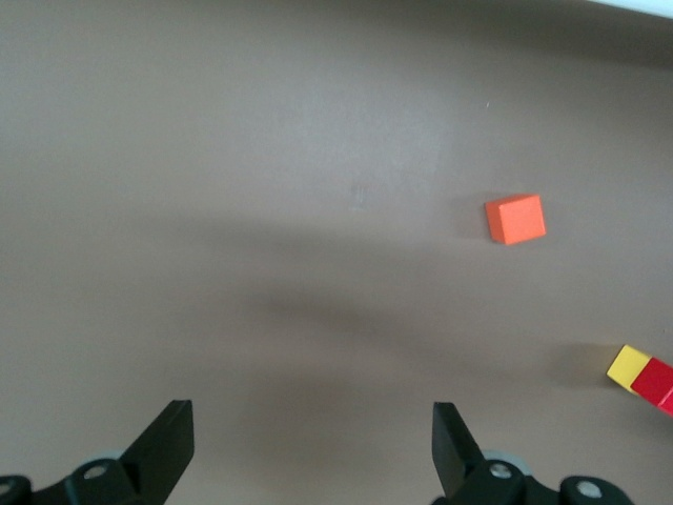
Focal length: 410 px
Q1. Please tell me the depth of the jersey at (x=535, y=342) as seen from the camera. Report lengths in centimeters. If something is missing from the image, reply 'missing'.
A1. missing

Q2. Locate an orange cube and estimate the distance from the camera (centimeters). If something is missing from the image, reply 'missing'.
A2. (x=516, y=219), 47.9 centimeters

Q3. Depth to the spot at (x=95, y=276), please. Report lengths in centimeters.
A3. 53.9

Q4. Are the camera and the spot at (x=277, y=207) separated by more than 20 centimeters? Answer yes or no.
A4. Yes.

